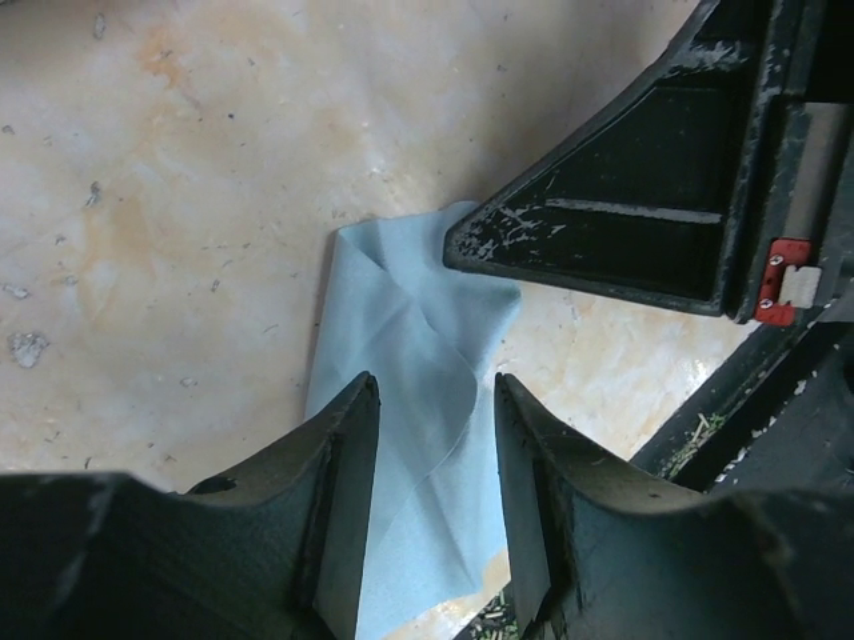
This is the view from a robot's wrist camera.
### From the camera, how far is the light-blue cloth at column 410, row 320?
6.7 inches

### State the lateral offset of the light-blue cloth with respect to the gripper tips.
left 0.3 inches

